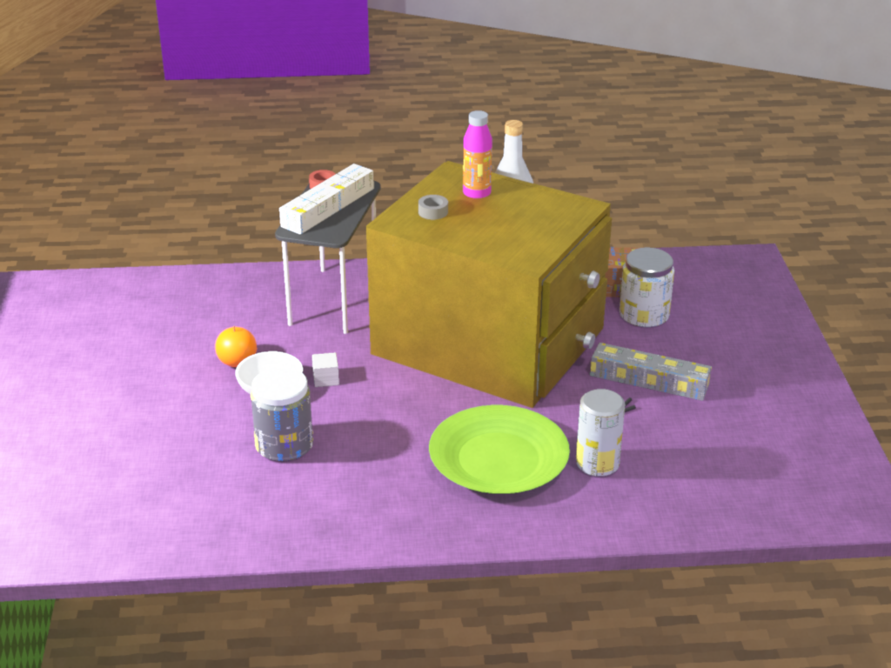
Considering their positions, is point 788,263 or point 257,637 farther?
point 788,263

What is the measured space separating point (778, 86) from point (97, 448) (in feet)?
12.352

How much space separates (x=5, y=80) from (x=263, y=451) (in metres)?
3.652

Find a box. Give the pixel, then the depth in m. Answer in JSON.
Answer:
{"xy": [651, 371], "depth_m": 2.310}

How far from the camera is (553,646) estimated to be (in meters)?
2.987

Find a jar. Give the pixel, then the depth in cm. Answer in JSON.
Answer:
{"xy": [646, 287], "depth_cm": 242.7}

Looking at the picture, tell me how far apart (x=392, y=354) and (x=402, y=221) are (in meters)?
0.237

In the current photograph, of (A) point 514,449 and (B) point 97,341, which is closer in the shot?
(A) point 514,449

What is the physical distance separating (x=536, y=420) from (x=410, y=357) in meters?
0.263

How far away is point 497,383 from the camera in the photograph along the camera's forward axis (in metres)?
2.297

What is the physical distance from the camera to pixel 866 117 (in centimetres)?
510.1

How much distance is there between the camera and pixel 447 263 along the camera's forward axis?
2.223 m

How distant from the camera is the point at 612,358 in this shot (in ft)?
7.656

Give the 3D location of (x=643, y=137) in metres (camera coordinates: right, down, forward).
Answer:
(0.693, -0.687, 4.964)

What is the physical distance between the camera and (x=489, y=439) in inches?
87.13

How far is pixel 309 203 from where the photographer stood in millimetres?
2381

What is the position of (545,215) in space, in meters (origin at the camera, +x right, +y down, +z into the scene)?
(0.164, -0.193, 2.307)

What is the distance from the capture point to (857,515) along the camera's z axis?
6.808ft

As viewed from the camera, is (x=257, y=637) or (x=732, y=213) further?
(x=732, y=213)
